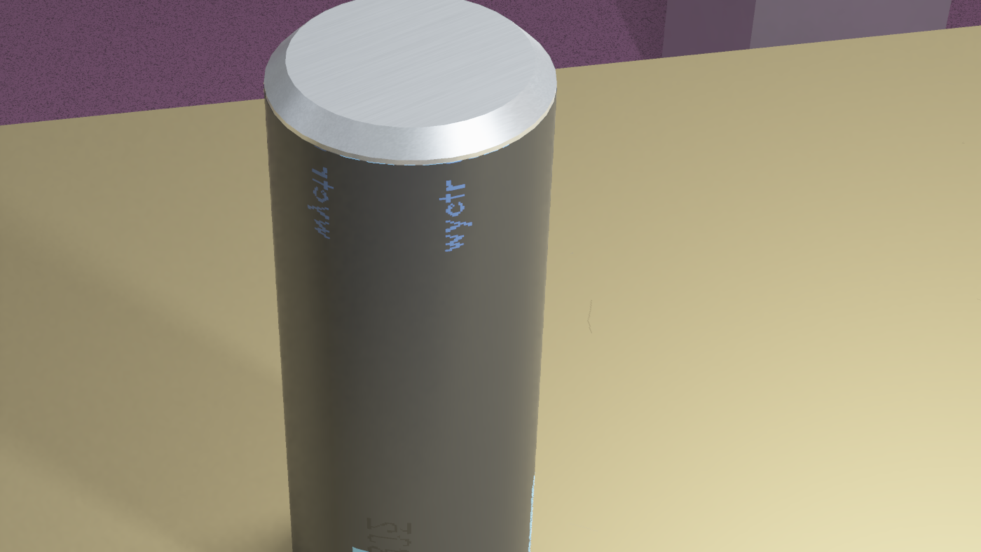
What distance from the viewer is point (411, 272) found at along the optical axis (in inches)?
12.83

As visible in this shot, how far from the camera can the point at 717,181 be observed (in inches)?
20.87

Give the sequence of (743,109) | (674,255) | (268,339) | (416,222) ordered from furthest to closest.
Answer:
(743,109), (674,255), (268,339), (416,222)

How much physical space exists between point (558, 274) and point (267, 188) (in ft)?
0.295

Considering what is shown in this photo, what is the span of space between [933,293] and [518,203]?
0.663ft

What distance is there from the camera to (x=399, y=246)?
32.2 cm

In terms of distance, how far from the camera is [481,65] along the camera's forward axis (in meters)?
0.327

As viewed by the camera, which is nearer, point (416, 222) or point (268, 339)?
point (416, 222)

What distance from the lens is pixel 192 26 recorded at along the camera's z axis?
87.72 inches

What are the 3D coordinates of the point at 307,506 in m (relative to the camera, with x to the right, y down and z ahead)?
(-0.038, 0.048, 0.378)

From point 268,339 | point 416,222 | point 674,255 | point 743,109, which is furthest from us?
point 743,109

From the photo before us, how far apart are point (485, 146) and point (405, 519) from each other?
9.0cm

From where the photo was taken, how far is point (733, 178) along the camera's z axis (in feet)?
1.744

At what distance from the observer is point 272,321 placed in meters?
0.476

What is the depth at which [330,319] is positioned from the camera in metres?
0.338

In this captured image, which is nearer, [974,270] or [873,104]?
[974,270]

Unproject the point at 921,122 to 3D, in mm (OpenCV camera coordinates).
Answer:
(132, -47, 557)

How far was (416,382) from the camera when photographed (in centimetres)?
34.3

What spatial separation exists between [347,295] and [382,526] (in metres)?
0.059

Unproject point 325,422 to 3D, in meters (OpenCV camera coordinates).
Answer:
(-0.032, 0.029, 0.357)

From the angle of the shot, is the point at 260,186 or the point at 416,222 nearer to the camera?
the point at 416,222

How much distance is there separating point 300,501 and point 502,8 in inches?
76.27

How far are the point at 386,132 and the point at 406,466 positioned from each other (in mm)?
77
